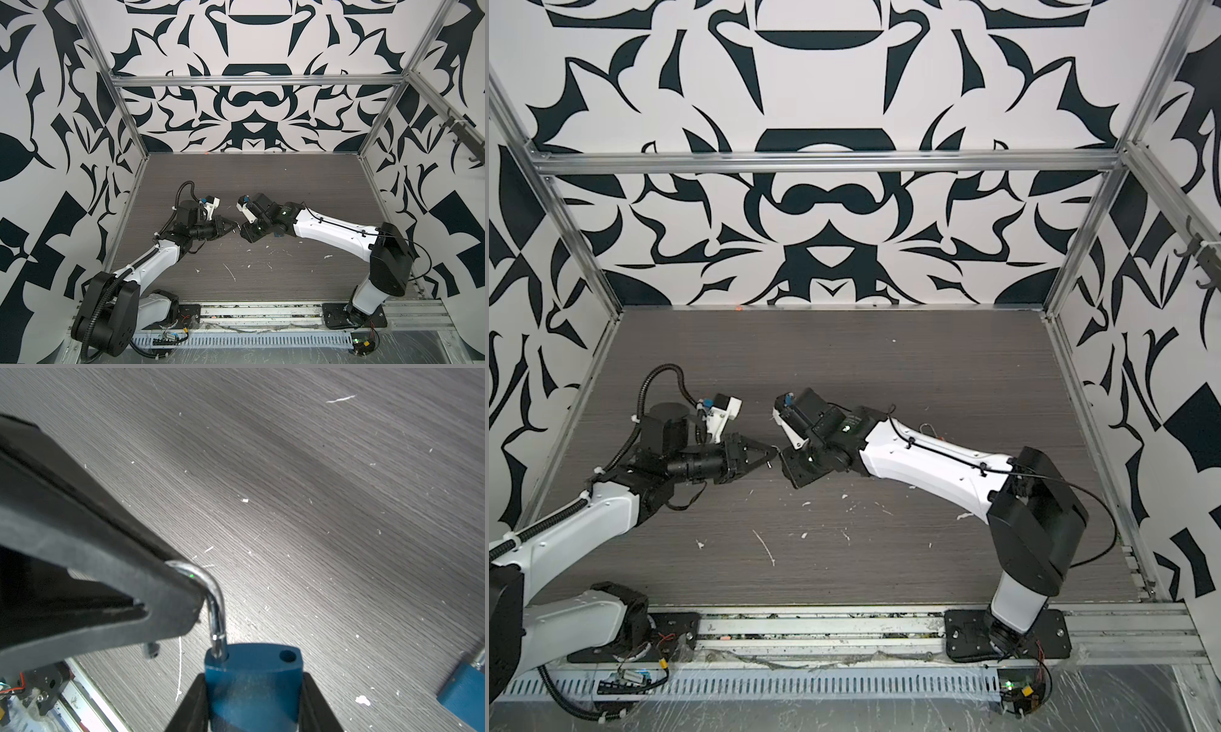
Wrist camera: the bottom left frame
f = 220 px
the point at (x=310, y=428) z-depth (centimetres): 20.2
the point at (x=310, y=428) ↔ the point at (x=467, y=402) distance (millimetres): 117
